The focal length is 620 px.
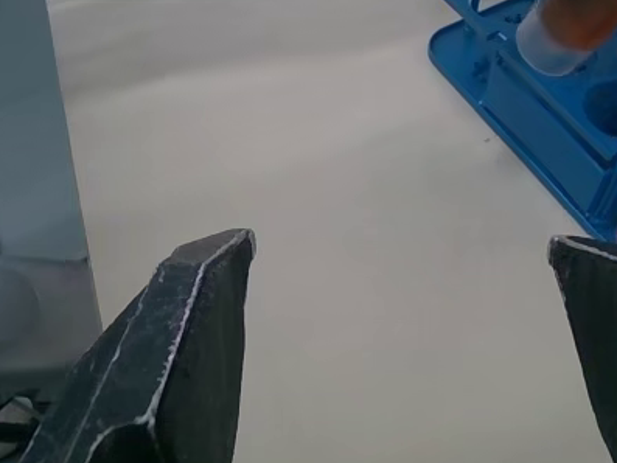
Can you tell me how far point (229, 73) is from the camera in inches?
11.72

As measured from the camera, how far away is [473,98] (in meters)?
0.275

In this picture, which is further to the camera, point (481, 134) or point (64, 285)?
point (64, 285)

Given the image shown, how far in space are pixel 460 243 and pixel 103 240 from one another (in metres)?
0.145

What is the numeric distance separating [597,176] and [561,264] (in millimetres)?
141

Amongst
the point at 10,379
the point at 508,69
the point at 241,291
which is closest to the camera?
the point at 241,291

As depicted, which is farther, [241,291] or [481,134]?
[481,134]

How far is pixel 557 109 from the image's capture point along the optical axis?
220mm

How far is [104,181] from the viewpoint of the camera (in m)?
0.273

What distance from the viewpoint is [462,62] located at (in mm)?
284

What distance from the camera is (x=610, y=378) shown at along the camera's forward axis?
82 mm

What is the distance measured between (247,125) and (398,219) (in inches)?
3.30

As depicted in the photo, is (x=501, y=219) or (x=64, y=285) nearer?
(x=501, y=219)

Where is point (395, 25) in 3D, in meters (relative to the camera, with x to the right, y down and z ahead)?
(0.045, -0.105, 0.305)

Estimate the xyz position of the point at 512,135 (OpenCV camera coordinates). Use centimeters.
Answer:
(8.9, -4.2, 26.1)

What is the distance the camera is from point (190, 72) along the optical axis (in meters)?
0.301

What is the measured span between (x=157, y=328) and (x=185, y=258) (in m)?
0.015

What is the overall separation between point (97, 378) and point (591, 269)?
67 millimetres

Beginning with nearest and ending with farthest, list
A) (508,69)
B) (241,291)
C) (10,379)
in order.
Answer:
(241,291) → (508,69) → (10,379)

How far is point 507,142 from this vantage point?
26.3 cm

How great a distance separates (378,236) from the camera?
24.8 centimetres

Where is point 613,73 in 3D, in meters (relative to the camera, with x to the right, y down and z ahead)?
(0.115, -0.059, 0.219)

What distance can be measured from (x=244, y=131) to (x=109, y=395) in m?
0.225
